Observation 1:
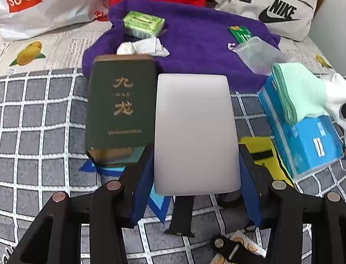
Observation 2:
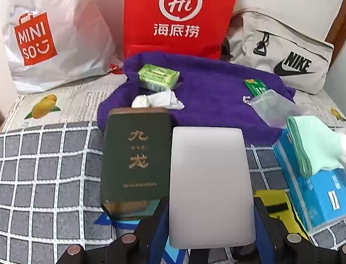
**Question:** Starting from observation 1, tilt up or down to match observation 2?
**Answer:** up

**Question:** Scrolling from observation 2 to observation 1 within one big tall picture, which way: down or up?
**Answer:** down

